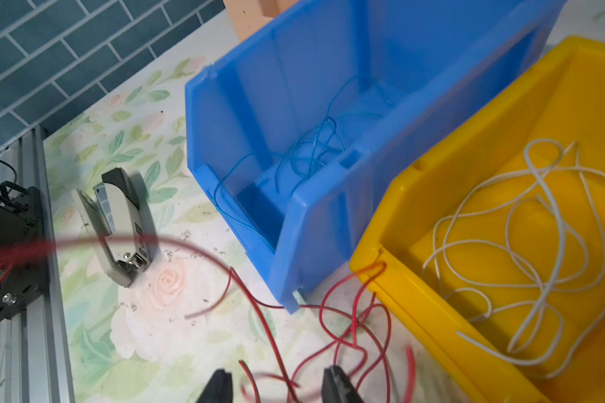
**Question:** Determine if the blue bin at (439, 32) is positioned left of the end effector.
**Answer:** no

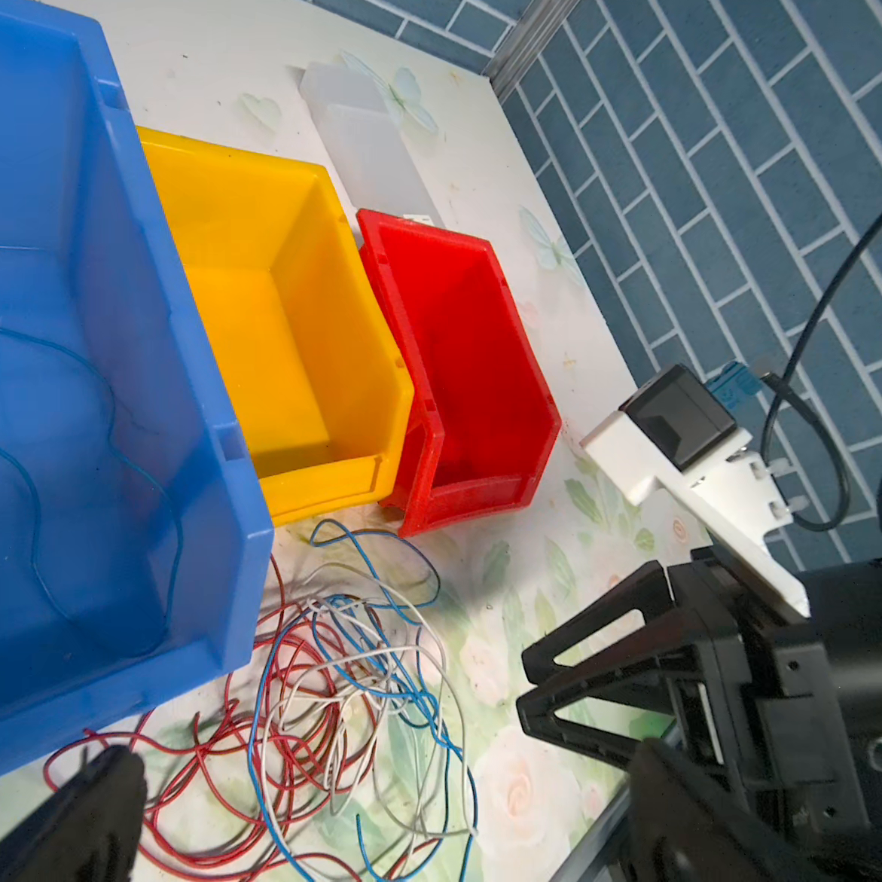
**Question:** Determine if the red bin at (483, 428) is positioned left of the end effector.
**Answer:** no

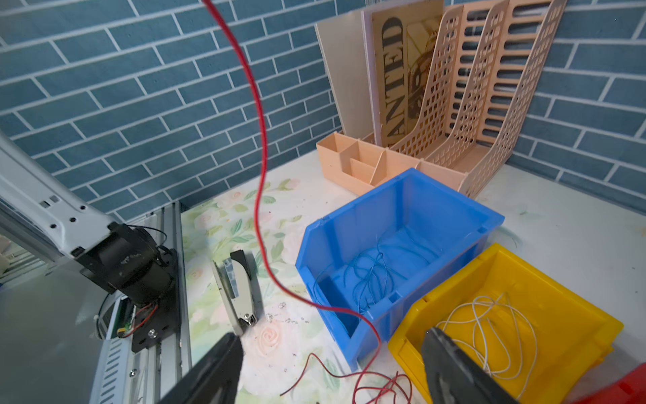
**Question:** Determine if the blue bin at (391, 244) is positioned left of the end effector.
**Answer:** no

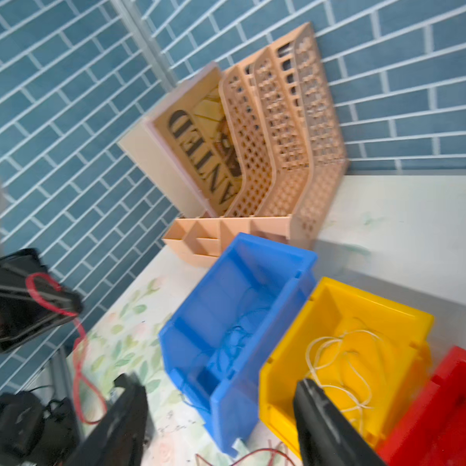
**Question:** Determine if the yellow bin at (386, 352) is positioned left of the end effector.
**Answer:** no

